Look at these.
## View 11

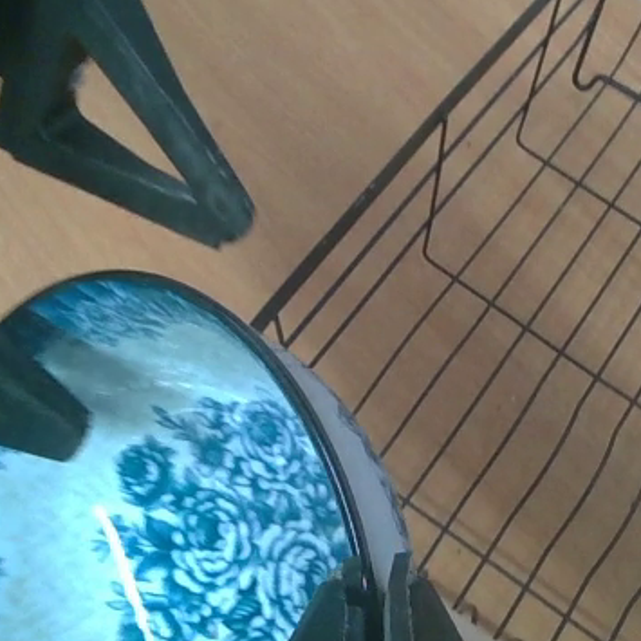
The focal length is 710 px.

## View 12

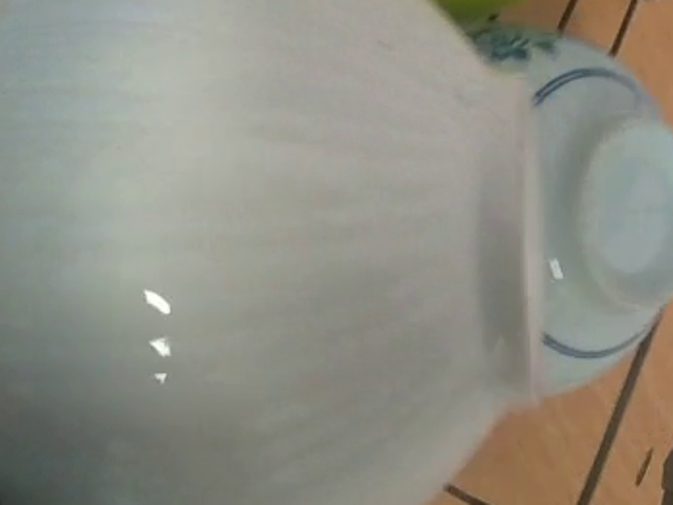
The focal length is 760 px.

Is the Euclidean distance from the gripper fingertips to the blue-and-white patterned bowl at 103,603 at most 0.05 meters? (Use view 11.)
no
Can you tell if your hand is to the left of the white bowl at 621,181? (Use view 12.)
yes
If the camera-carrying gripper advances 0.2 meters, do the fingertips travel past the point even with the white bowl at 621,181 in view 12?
yes
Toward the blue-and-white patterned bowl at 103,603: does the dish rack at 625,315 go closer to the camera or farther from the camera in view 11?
closer
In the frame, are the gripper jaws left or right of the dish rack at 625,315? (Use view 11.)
left
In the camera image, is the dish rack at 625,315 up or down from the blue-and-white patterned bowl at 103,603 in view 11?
up
